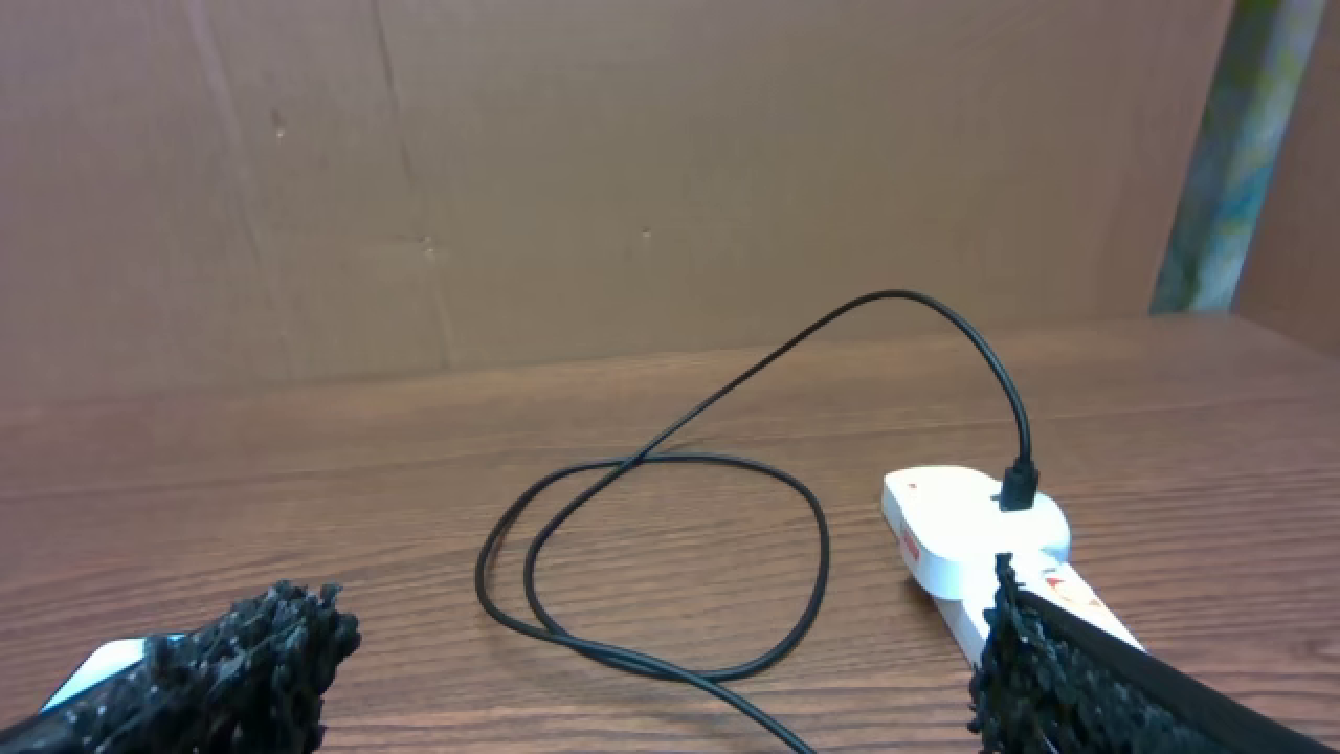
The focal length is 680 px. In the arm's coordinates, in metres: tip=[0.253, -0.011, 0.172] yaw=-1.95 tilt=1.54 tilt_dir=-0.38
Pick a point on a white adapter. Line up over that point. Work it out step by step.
White adapter: at (951, 524)
Spot straight below the gripper: below the picture
Gap right in the picture ≈ 0.121 m
Gap up in the picture ≈ 0.177 m
Picture right, in the arm's axes = (cos(yaw), sin(yaw)) = (cos(-1.95), sin(-1.95)) = (-0.370, -0.929)
Picture up, in the arm's axes = (-sin(yaw), cos(yaw)) = (0.929, -0.370)
Move = gap right · picture right + gap up · picture up = 0.121 · (-0.370, -0.929) + 0.177 · (0.929, -0.370) = (0.120, -0.178) m
New position = tip + move = (0.253, -0.011) + (0.120, -0.178) = (0.373, -0.189) m
Length of the move = √(0.120² + (-0.178)²) = 0.215 m
Lined up to begin with (within 0.02 m)? 0.215 ≥ 0.02, so no
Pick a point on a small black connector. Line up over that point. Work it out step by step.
Small black connector: at (1020, 474)
Spot straight below the gripper: below the picture
Gap right in the picture ≈ 0.149 m
Gap up in the picture ≈ 0.180 m
Picture right, in the arm's axes = (cos(yaw), sin(yaw)) = (cos(-1.95), sin(-1.95)) = (-0.370, -0.929)
Picture up, in the arm's axes = (-sin(yaw), cos(yaw)) = (0.929, -0.370)
Move = gap right · picture right + gap up · picture up = 0.149 · (-0.370, -0.929) + 0.180 · (0.929, -0.370) = (0.112, -0.205) m
New position = tip + move = (0.253, -0.011) + (0.112, -0.205) = (0.365, -0.216) m
Length of the move = √(0.112² + (-0.205)²) = 0.234 m
Lined up to begin with (within 0.02 m)? 0.234 ≥ 0.02, so no
